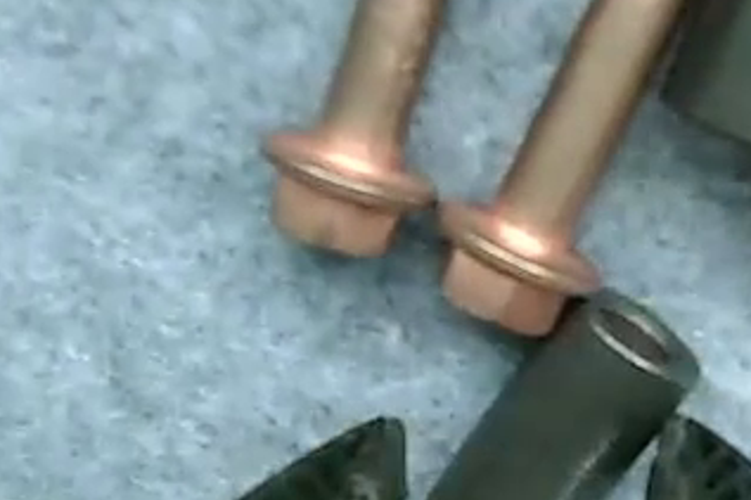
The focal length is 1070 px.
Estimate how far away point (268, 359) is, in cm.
13.7
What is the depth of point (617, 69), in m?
0.112
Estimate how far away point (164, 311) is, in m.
0.137
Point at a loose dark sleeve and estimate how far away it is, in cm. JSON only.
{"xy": [562, 422], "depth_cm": 11.3}
